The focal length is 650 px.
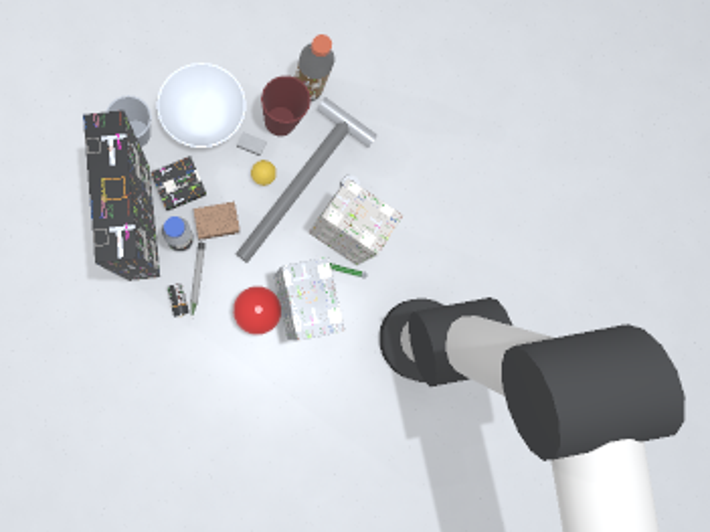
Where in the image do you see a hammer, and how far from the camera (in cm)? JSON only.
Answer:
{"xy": [308, 172], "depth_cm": 107.0}

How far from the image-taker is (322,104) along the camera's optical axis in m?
1.086

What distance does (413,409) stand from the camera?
1.091 m

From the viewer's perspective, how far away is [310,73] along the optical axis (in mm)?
989

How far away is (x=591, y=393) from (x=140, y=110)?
0.766 m

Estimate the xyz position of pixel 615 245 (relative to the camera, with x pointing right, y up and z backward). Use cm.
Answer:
(42.7, 4.0, -118.7)

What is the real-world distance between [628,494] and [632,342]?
0.410 feet

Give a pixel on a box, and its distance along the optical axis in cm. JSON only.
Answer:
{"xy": [308, 300], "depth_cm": 91.9}

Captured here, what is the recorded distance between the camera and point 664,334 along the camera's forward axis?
1186mm

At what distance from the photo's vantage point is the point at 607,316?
3.842 feet

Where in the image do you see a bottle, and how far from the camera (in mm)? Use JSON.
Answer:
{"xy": [316, 65], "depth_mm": 973}

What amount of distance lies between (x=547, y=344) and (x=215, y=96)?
70.7 centimetres

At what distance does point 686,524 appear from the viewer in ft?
3.801

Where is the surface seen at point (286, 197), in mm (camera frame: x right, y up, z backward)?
(-116, 115, -1059)

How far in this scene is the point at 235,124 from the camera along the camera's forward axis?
41.25 inches

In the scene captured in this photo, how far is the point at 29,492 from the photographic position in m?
0.960

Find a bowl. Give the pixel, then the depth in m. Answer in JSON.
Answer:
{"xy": [201, 106], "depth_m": 1.066}
